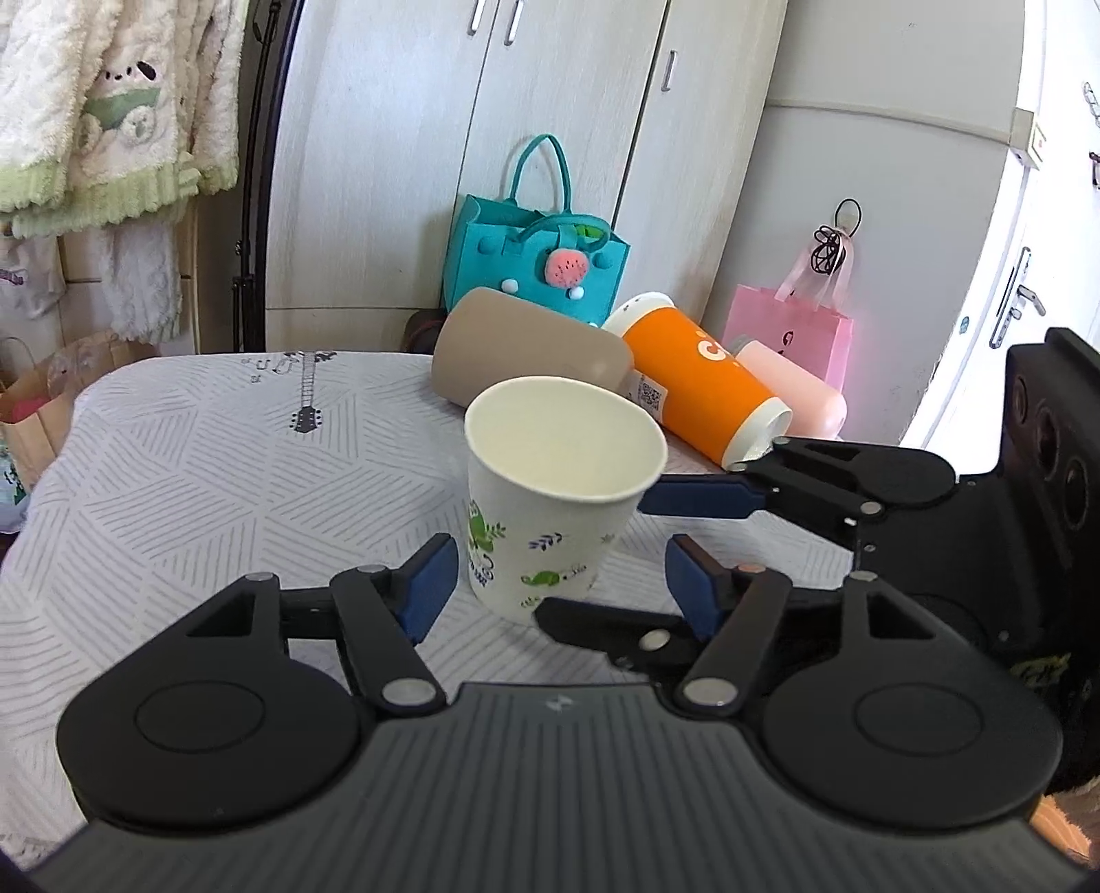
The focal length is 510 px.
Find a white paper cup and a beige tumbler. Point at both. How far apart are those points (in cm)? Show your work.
White paper cup: pixel (551, 495), depth ≈ 14.2 cm
Beige tumbler: pixel (530, 358), depth ≈ 27.0 cm
Gap in the image plane ≈ 5.7 cm
Depth gap = 27.0 − 14.2 = 12.8 cm
Straight-line distance = √(gap in the image plane² + depth gap²) = √(5.7² + 12.8²) = 14.0 cm
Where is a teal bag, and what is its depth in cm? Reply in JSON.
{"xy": [537, 255], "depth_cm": 78.0}
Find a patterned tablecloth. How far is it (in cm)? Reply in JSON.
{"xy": [207, 468], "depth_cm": 20.8}
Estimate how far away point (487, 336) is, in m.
0.275
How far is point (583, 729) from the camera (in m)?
0.053
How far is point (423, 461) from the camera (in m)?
0.261
